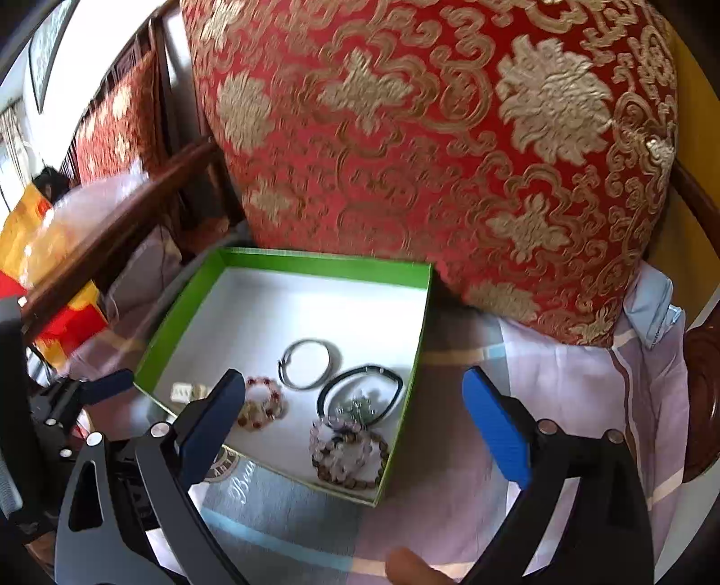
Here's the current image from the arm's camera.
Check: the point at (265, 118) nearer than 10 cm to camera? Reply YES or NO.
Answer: NO.
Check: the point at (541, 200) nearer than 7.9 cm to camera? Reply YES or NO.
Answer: NO.
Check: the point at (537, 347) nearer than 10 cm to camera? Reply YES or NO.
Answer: NO.
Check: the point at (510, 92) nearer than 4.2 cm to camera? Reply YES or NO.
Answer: NO.
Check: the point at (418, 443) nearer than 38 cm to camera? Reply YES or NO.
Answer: YES.
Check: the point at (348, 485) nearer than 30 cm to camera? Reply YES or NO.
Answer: YES.
